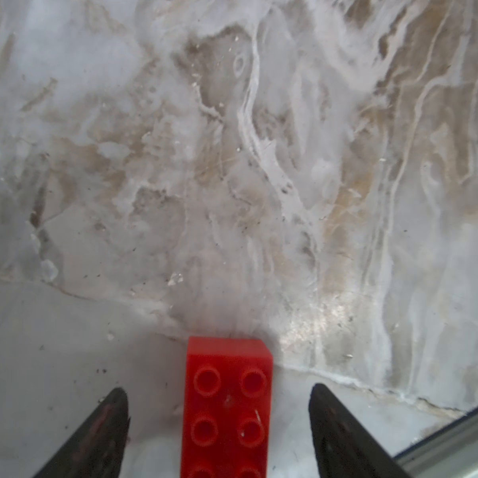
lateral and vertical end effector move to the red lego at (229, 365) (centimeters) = 0.4 to the right and 1.1 up
